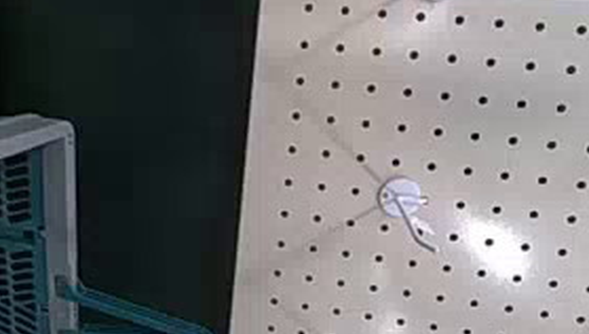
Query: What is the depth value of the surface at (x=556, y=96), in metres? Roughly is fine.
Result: roughly 0.37m
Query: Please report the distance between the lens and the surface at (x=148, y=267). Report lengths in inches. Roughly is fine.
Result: roughly 18in
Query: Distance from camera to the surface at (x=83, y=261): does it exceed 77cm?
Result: no
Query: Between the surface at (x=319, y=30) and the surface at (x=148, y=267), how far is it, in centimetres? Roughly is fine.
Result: roughly 28cm
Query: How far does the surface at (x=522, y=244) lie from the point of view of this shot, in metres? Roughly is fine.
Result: roughly 0.40m
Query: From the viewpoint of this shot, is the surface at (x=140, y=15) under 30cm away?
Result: no
